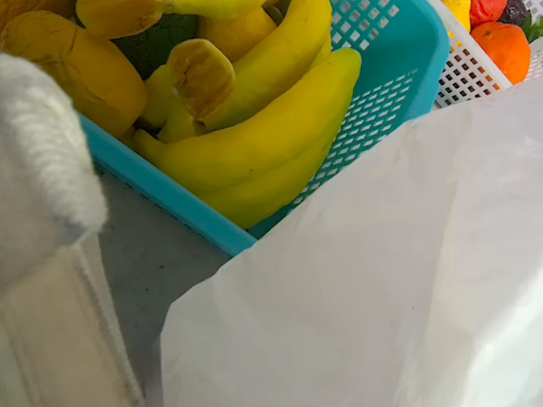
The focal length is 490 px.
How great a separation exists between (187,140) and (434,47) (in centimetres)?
21.0

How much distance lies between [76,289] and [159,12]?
224 mm

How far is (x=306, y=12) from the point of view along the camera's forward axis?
35.4cm

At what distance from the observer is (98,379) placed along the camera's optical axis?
0.108 meters

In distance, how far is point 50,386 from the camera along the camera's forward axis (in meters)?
0.116

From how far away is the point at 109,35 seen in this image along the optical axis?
299mm

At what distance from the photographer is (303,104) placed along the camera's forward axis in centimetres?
31.7

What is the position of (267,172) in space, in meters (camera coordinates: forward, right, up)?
(0.320, 0.000, 0.018)

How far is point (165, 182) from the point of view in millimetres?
266

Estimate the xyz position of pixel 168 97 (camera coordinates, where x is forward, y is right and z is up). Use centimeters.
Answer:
(31.2, -5.6, 5.8)

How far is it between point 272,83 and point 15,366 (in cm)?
23.8

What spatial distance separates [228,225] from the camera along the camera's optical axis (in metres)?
0.272

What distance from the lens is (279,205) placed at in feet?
1.183
